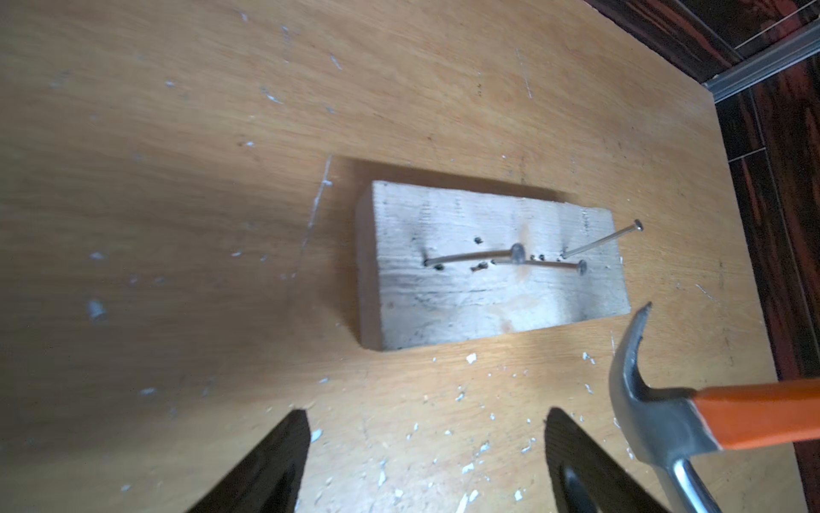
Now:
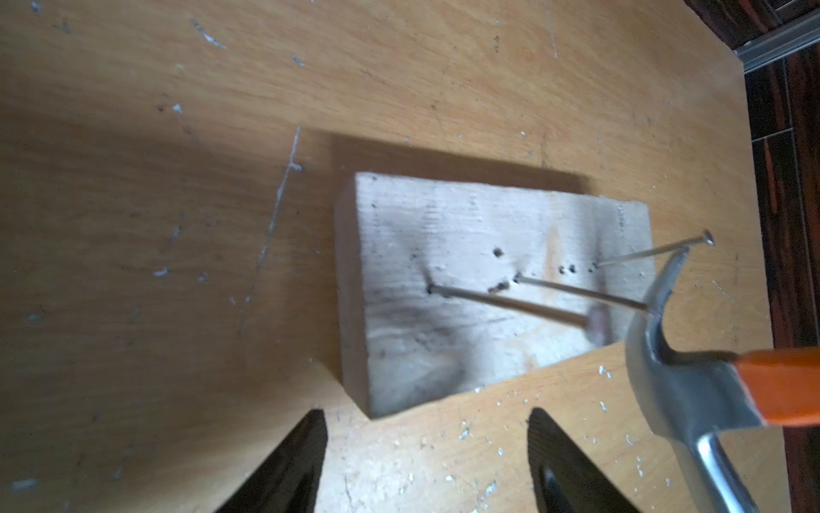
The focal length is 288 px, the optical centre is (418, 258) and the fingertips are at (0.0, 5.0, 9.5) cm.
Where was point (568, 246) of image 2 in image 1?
[537, 240]
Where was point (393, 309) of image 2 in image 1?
[399, 274]
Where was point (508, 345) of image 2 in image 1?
[488, 310]
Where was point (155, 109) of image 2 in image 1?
[236, 145]
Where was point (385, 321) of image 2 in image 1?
[393, 282]
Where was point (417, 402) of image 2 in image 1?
[416, 344]
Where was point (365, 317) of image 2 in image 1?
[379, 278]
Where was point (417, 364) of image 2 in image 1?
[416, 315]
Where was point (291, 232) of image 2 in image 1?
[324, 229]
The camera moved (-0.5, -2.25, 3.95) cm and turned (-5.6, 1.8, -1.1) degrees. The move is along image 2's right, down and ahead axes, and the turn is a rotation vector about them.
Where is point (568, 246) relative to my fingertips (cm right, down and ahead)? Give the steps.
Same point in image 1: (537, 240)
Lens distortion: small
Corrected for the turn = (537, 240) rotated by (5.6, -1.8, 1.1) degrees = (528, 214)
Shift in x = 528 - 568 = -40 px
Pixels from centre = 528 - 418 = 110 px
Depth = (focal length × move right - pixels from centre × move ahead) / shift = (288 × (-0.5) - 110 × 3.95) / (-40) = (-144 - 434.5) / (-40) = -578.5 / (-40) = 14.5 cm
Right of the camera = (x - centre x) × depth / focal length = (568 - 418) × 14.5 / 288 = 7.6 cm
Down from the camera = (y - centre y) × depth / focal length = (246 - 258) × 14.5 / 288 = -0.6 cm
Offset = (right, down, depth) - fingertips = (7.6, -0.6, 14.5) - (0.0, 5.0, 9.5) = (7.6, -5.6, 5.0) cm
Is that point where the fingertips would close? no
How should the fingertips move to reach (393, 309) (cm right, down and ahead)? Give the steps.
Same point in image 1: (399, 274)
Lens distortion: small
Corrected for the turn = (399, 274) rotated by (5.6, -1.8, 1.1) degrees = (390, 245)
Shift in y = 245 - 309 = -64 px
Pixels from centre = 245 - 258 = -13 px
Depth = (focal length × move down - pixels from centre × move ahead) / shift = (288 × (-2.25) - (-13) × 3.95) / (-64) = (-648 - (-51.35)) / (-64) = -596.65 / (-64) = 9.3 cm
Right of the camera ≈ -0.8 cm
Down from the camera ≈ 1.5 cm
Offset = (right, down, depth) - fingertips = (-0.8, 1.5, 9.3) - (0.0, 5.0, 9.5) = (-0.8, -3.5, -0.2) cm
Is that point where the fingertips would close? no
